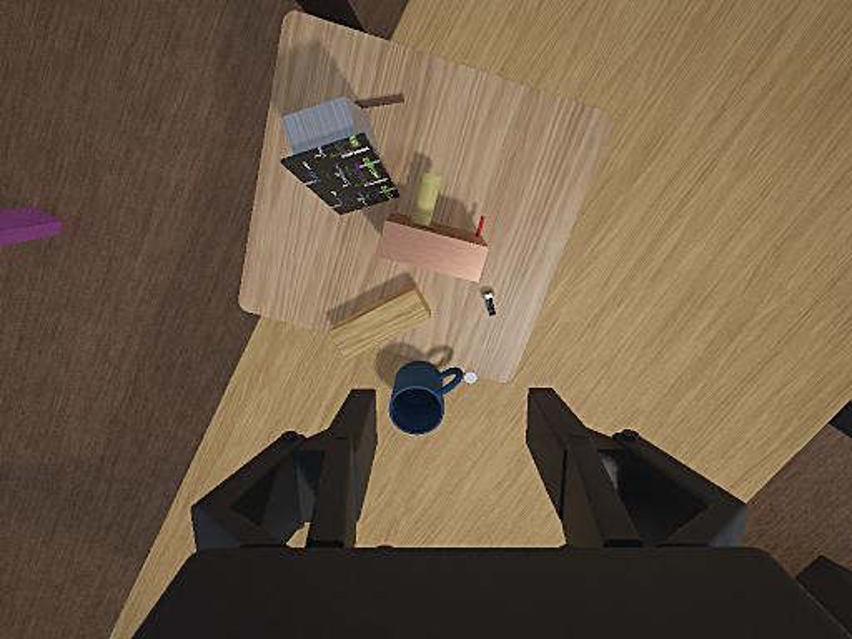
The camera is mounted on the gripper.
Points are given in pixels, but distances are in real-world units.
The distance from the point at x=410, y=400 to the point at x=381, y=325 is 14 cm.
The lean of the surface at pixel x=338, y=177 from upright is 23°.
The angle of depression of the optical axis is 71°.
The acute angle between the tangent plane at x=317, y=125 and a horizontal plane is 0°.
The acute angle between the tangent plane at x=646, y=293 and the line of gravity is 90°.
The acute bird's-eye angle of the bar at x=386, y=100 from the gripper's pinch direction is 7°.
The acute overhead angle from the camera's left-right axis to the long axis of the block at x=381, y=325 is 28°.
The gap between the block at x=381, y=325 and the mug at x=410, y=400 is 6 cm.
